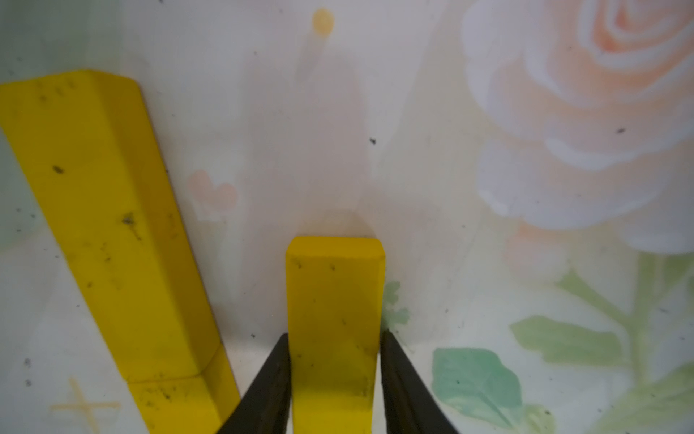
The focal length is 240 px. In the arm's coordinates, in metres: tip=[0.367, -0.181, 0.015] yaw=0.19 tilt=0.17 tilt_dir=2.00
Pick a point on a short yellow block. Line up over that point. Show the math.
Short yellow block: pixel (334, 293)
Spot straight below the gripper: (339, 347)
Gap right in the picture ≈ -0.001 m
Gap up in the picture ≈ 0.032 m
Picture right, in the arm's axes = (cos(yaw), sin(yaw)) = (cos(0.19), sin(0.19)) = (0.982, 0.189)
Picture up, in the arm's axes = (-sin(yaw), cos(yaw)) = (-0.189, 0.982)
Move = gap right × picture right + gap up × picture up = -0.001 × (0.982, 0.189) + 0.032 × (-0.189, 0.982) = (-0.007, 0.031) m
Goal = tip + move = (0.367, -0.181) + (-0.007, 0.031) = (0.360, -0.150) m
Distance to move = √((-0.007)² + 0.031²) = 0.032 m
Lined up before the move (within 0.02 m)? 0.032 ≥ 0.02, so no
